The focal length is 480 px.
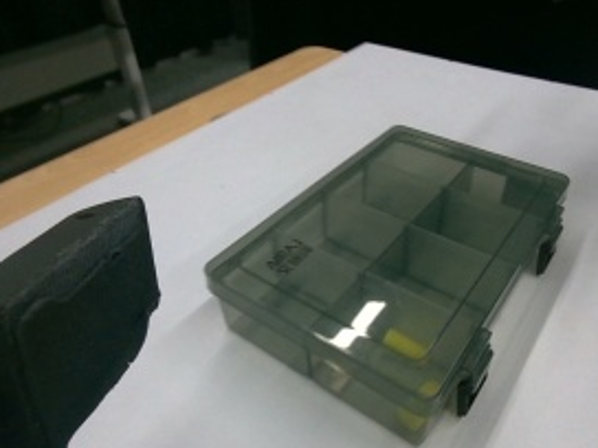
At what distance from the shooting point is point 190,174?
40.5 centimetres

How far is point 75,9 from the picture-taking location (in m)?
1.808

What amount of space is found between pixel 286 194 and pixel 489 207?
0.155m

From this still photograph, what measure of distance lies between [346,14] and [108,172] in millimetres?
774

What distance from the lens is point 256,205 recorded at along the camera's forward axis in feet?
1.200

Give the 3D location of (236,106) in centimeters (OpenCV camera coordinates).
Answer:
(-6.9, -13.3, 55.2)

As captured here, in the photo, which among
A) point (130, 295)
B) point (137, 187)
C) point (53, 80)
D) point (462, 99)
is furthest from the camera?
point (53, 80)

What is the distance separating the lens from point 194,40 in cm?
220.7

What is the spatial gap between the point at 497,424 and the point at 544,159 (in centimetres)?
26.1

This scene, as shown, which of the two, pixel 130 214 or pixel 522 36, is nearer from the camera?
pixel 130 214

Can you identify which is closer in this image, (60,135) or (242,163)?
(242,163)

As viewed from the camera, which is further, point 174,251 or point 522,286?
point 174,251

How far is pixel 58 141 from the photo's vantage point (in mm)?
1803

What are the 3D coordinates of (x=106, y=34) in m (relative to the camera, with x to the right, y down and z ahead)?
(-0.630, -0.629, 1.652)

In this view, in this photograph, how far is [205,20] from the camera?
220.6 centimetres

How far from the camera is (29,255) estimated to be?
72mm

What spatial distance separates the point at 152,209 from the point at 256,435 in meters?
0.204

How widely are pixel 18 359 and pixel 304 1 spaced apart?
1.226 meters

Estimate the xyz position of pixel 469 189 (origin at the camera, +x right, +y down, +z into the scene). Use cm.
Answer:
(11.6, -2.3, 31.4)

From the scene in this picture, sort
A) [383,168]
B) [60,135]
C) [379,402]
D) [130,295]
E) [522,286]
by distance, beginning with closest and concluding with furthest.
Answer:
1. [130,295]
2. [379,402]
3. [522,286]
4. [383,168]
5. [60,135]

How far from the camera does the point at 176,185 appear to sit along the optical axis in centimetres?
39.2

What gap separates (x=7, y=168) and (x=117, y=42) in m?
0.549

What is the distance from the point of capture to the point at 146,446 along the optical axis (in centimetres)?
22.4
